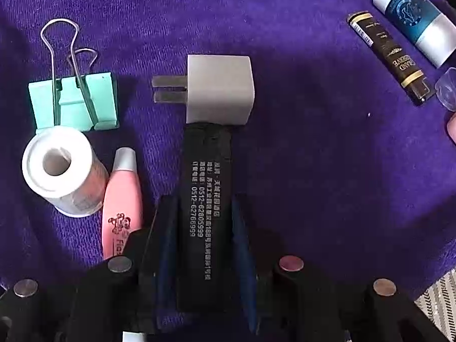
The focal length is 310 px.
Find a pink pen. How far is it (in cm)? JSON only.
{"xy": [122, 212], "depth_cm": 11.4}
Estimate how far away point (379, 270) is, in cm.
11.8
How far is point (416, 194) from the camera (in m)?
0.14
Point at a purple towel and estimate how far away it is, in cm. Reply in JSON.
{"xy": [357, 176], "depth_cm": 14.1}
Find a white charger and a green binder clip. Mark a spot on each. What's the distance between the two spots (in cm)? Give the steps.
White charger: pixel (217, 89), depth ≈ 12.7 cm
Green binder clip: pixel (83, 103), depth ≈ 13.2 cm
Gap across the image ≈ 6.0 cm
Depth gap = 13.2 - 12.7 = 0.5 cm
Straight-line distance = √(gap across the image² + depth gap²) = √(6.0² + 0.5²) = 6.0 cm
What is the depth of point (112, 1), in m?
0.16
